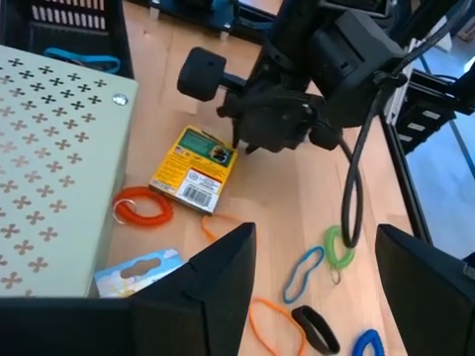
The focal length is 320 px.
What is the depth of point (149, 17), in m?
0.470
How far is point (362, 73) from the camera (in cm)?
23.6
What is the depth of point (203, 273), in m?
0.068
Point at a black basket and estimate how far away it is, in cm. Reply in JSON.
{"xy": [77, 26], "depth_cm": 39.8}
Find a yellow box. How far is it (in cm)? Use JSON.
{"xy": [189, 177], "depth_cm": 34.6}
